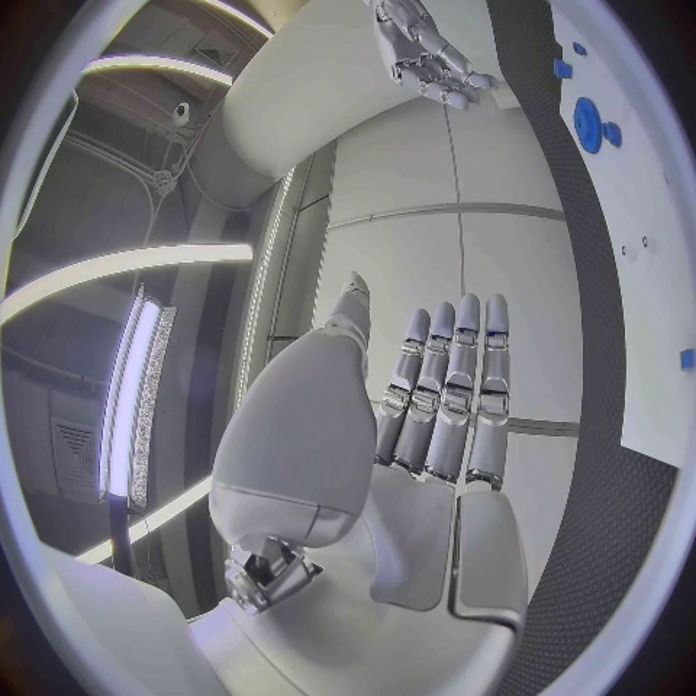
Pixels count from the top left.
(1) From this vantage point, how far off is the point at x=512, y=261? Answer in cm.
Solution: It's about 66.2 cm away.
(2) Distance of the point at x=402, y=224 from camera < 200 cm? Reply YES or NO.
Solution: YES
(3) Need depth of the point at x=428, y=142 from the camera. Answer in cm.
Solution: 88.9 cm or so.
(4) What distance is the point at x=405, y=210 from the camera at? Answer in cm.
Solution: Approximately 95.1 cm.
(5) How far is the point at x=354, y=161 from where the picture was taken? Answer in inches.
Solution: That's 47.2 in.
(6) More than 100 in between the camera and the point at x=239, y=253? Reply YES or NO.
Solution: NO
